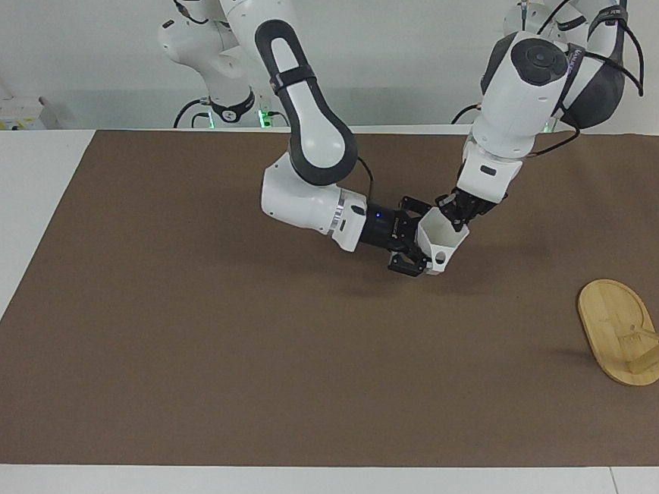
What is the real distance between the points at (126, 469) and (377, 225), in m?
0.578
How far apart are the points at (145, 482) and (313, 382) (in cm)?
30.7
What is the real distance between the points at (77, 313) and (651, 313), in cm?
114.9
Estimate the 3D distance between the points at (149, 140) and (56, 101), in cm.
100.2
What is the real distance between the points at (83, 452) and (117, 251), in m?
0.405
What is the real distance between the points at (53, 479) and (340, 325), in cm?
52.9
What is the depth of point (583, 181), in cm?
114.1
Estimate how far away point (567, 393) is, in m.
0.854
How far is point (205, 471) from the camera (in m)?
0.771
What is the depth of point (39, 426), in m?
0.807
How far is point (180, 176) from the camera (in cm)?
113.8
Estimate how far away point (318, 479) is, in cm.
76.9
